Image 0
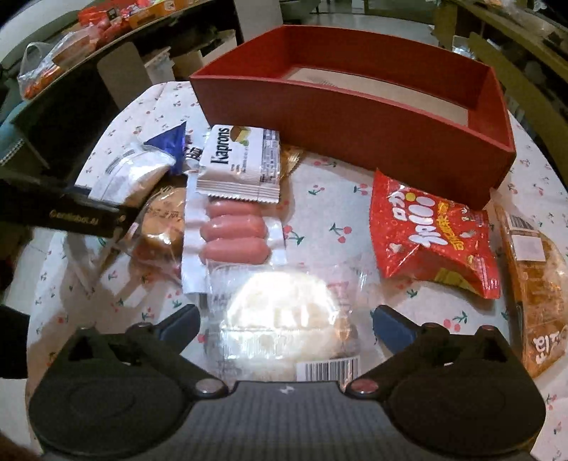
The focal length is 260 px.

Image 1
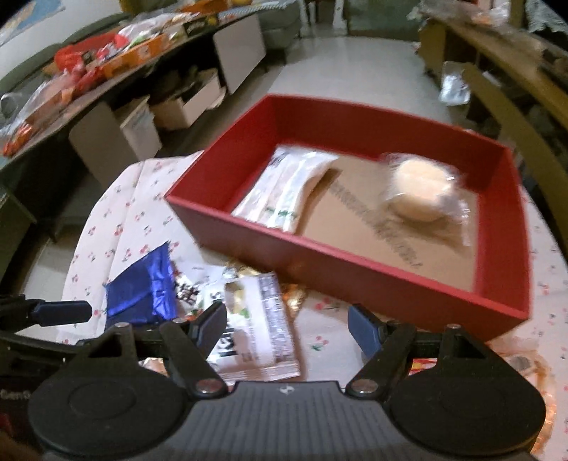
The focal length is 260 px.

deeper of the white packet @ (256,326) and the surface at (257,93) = surface at (257,93)
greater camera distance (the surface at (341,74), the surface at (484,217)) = surface at (341,74)
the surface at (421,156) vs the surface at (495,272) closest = surface at (495,272)
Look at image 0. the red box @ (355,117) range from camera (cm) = 16.9
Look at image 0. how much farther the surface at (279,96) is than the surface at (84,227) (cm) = 5.9
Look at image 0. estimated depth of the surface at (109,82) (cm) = 35.5
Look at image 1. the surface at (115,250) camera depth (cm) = 27.1
